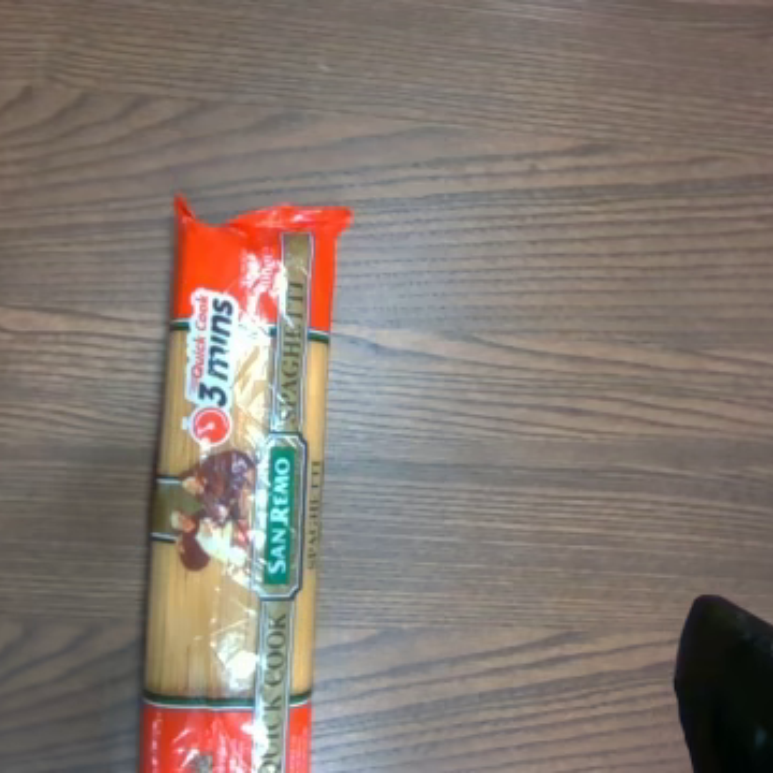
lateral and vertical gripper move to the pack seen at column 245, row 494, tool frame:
left: 30 mm and down: 122 mm
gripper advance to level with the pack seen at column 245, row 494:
208 mm
